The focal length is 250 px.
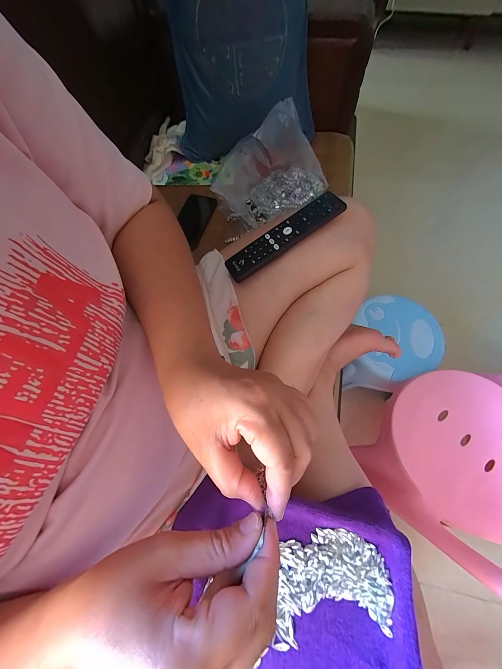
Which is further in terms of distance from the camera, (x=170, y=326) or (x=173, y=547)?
(x=170, y=326)

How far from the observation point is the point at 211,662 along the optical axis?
112 millimetres

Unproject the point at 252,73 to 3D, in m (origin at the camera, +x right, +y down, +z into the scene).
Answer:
(0.003, -0.593, 0.579)

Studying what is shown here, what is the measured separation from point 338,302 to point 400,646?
1.063 feet

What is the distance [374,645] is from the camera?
21.0cm

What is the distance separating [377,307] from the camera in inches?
29.55

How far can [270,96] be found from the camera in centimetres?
64.0

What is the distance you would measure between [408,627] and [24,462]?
31.3cm

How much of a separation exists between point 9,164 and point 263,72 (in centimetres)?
69.0

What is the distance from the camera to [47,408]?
6.07 inches

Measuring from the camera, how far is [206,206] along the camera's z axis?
0.685 m

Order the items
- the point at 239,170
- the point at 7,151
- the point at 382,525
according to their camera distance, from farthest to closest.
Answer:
the point at 239,170, the point at 382,525, the point at 7,151

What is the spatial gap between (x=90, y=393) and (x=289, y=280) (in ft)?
0.864

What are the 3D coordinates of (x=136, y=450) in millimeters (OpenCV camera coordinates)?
(-99, 101, 221)

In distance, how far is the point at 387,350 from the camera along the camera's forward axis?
0.456 metres

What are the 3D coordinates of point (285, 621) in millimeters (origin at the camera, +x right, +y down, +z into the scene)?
(31, 252, 224)

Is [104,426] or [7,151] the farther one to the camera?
[104,426]

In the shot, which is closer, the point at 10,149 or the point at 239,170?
the point at 10,149

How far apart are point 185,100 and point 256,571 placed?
0.873 meters

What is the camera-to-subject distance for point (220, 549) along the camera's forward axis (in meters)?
0.149

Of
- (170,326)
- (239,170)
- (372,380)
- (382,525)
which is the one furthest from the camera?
(372,380)

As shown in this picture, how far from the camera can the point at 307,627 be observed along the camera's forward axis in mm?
222
